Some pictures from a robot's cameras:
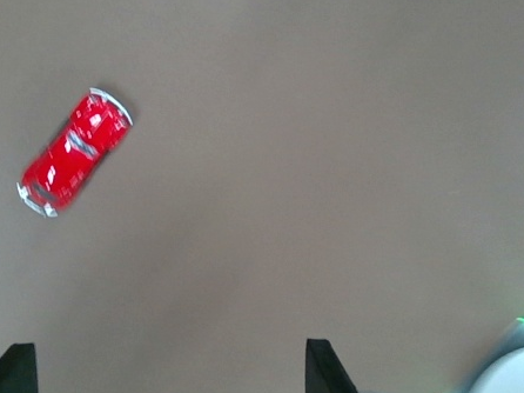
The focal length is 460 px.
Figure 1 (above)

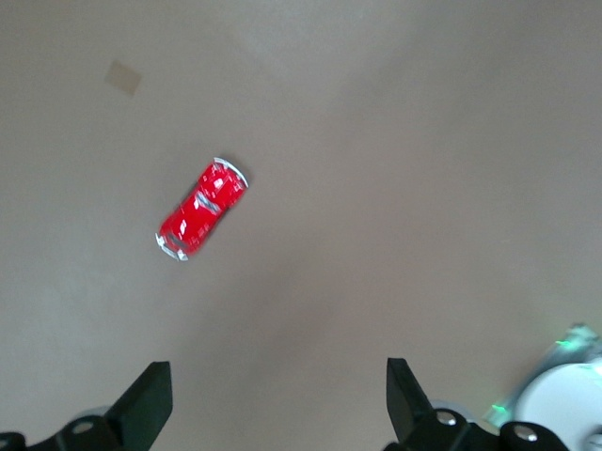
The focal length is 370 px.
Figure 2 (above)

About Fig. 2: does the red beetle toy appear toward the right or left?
Left

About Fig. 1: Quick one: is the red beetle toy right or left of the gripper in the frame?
Left

